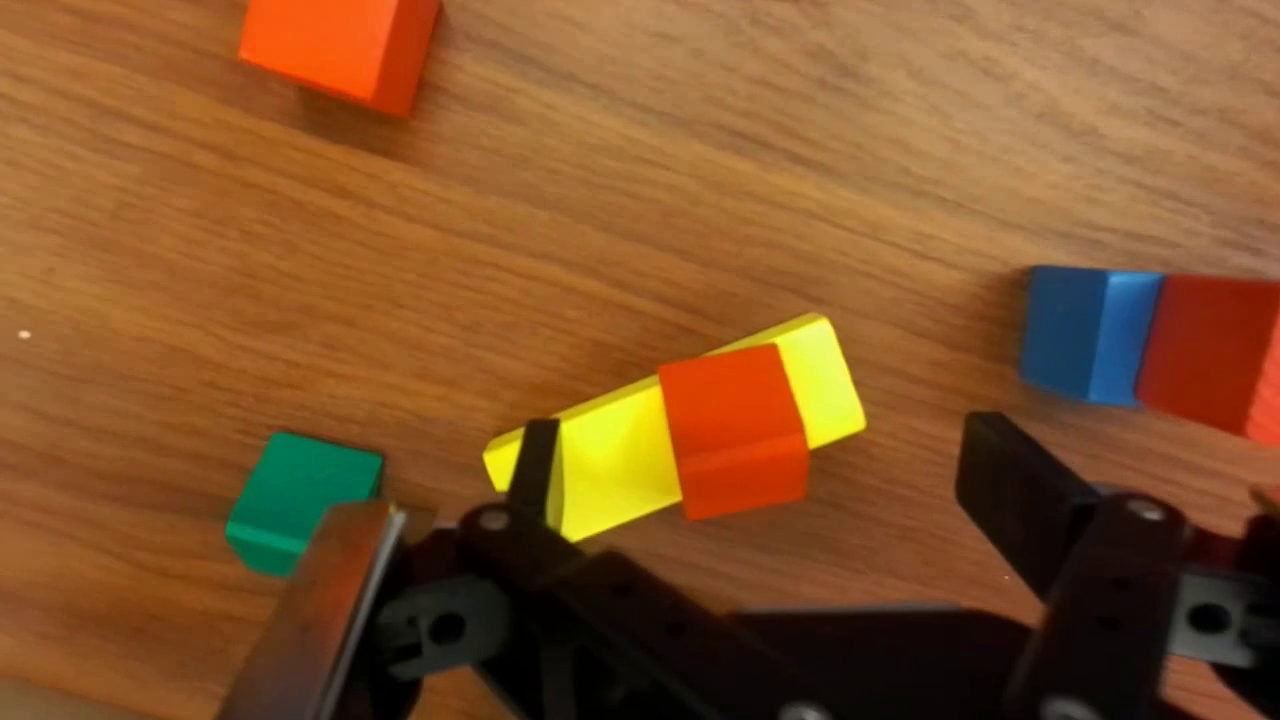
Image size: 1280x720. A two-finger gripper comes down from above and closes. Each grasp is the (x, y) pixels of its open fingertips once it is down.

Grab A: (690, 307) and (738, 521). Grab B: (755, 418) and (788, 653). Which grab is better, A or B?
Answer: A

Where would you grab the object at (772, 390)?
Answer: [[625, 431], [894, 381]]

